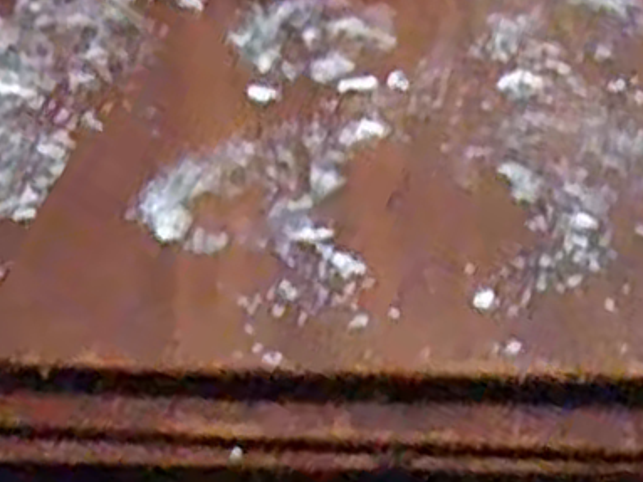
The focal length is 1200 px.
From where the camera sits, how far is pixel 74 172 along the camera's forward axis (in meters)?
0.377

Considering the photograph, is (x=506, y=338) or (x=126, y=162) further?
(x=126, y=162)

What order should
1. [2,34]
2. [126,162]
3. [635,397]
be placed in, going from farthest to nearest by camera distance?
[2,34]
[126,162]
[635,397]

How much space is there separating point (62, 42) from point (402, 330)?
0.646ft

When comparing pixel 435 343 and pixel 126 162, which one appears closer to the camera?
pixel 435 343

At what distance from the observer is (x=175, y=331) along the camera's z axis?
0.316m

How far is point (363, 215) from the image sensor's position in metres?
0.350

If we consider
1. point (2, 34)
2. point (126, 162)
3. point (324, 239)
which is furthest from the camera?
point (2, 34)

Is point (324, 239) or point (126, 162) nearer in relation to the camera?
point (324, 239)

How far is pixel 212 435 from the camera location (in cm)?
30.3

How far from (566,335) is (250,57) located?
0.170 m

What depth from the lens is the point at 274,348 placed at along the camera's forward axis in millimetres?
307

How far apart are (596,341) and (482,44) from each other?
14.9 centimetres

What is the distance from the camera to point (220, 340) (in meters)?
0.313

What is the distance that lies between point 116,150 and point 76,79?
47mm

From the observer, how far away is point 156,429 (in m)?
0.306

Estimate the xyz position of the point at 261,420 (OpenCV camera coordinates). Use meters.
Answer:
(-0.015, 0.045, 0.302)

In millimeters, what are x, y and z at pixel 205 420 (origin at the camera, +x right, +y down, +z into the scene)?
(-29, 45, 304)

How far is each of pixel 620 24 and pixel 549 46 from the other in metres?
0.029

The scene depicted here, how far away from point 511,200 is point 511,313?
0.049 meters

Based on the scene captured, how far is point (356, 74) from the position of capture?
408 millimetres

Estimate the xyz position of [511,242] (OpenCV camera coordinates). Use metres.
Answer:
(0.053, 0.000, 0.334)

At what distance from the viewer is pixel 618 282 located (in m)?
0.317
